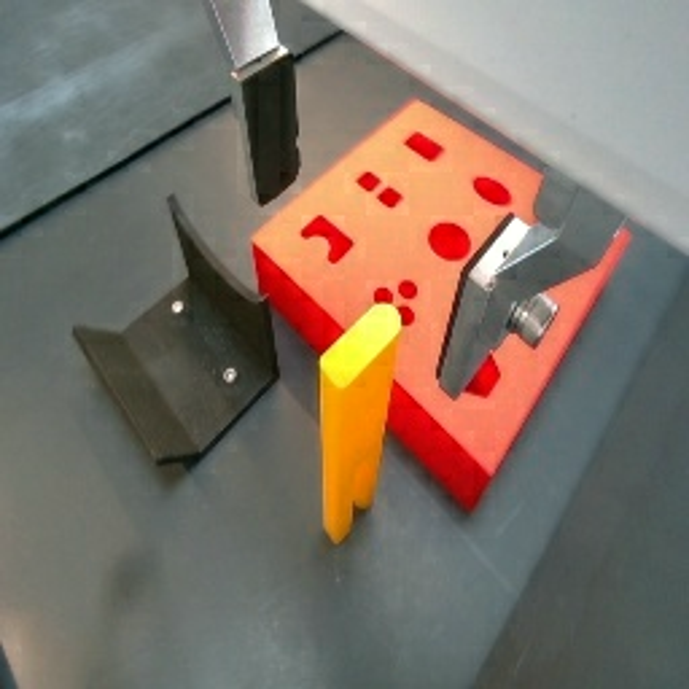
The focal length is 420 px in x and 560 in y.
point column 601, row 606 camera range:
22.9 cm
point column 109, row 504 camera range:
29.7 cm
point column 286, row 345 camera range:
36.0 cm
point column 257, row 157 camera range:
15.1 cm
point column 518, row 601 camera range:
27.0 cm
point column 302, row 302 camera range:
33.3 cm
